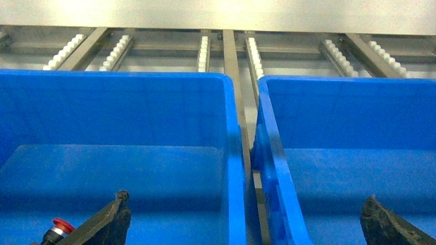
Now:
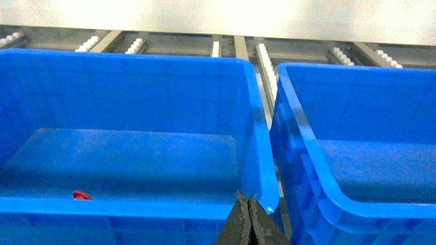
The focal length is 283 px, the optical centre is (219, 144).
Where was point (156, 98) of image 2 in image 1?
[136, 114]
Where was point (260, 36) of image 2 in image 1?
[250, 29]
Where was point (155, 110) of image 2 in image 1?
[136, 125]
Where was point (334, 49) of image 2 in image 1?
[326, 41]
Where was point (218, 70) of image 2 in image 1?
[197, 85]
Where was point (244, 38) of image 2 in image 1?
[234, 32]
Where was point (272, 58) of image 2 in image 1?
[262, 52]
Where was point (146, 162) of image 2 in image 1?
[129, 179]
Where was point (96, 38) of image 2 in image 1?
[81, 36]
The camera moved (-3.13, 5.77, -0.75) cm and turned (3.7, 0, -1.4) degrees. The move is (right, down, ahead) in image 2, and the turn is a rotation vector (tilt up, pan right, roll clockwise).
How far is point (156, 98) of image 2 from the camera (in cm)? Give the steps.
Same point in image 1: (136, 114)
Lens distortion: small
With the camera's turn undone = (136, 114) rotated by (-3.7, 0, 1.4) degrees = (137, 130)
Disparity in y = 130 - 98 = 32 px
Pixels from centre = 130 - 144 = -14 px
Depth = (focal length × move down - pixels from centre × move ahead) / disparity = (283 × 5.77 - (-14) × (-0.75)) / 32 = (1632.91 - 10.5) / 32 = 1622.41 / 32 = 50.7 cm
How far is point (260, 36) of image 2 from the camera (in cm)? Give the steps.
Same point in image 1: (250, 29)
Lens distortion: small
With the camera's turn undone = (250, 29) rotated by (-3.7, 0, 1.4) degrees = (252, 51)
Disparity in y = 51 - 36 = 15 px
Pixels from centre = 51 - 144 = -93 px
Depth = (focal length × move down - pixels from centre × move ahead) / disparity = (283 × 5.77 - (-93) × (-0.75)) / 15 = (1632.91 - 69.75) / 15 = 1563.16 / 15 = 104.2 cm
